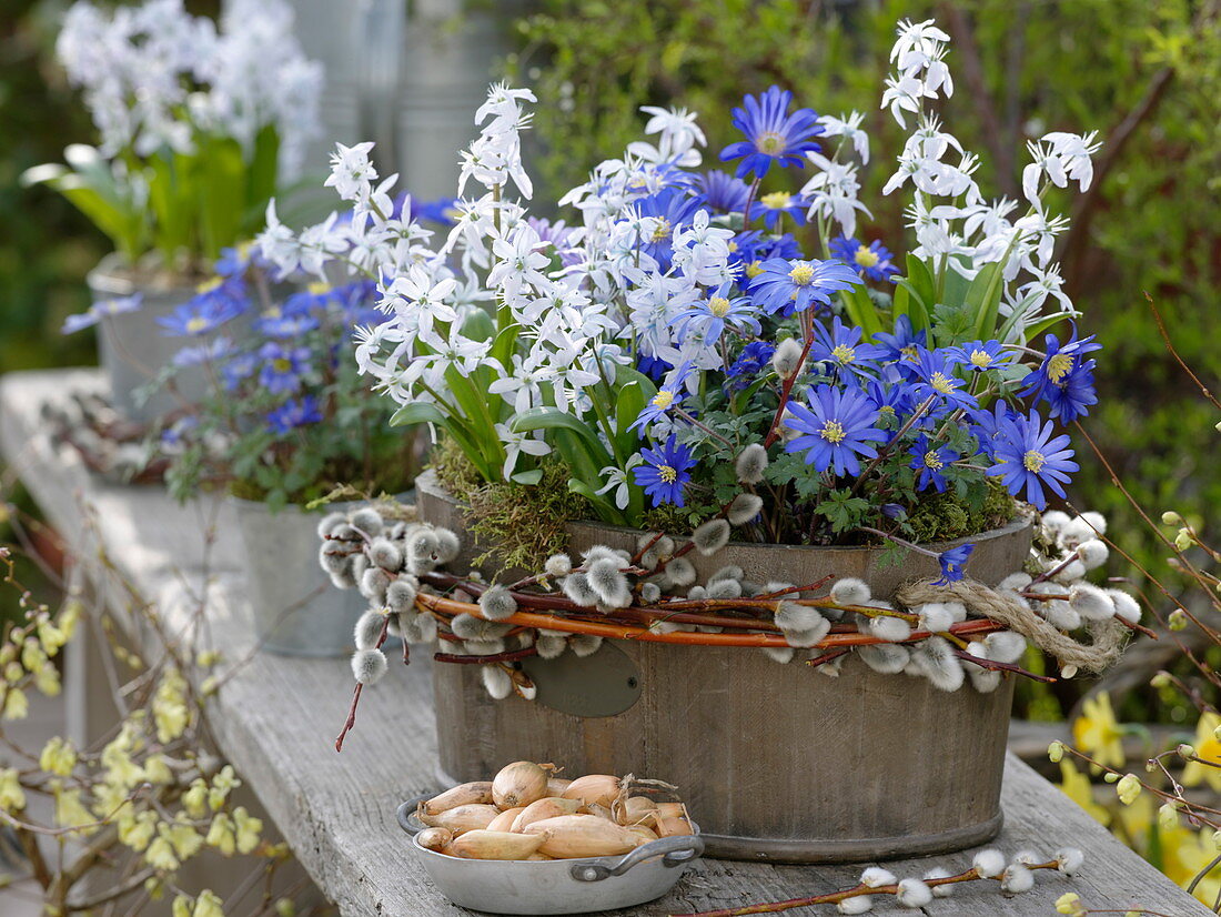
[request] Which measures more along its longest side: the pot rim @ column 1001, row 531 or the handle of metal dish @ column 643, row 854? Reply in plain English.
[reply] The pot rim, at its longest.
[request] Depth to the wooden tub planter @ column 755, row 722, please. Report lengths in meters. Reply in plain English.
[reply] Its depth is about 1.063m.
[request] Give an estimate of the overall length of the pile of bulbs @ column 547, row 817. Report lengths in meters. Reply in plain English.
[reply] 0.139m end to end.
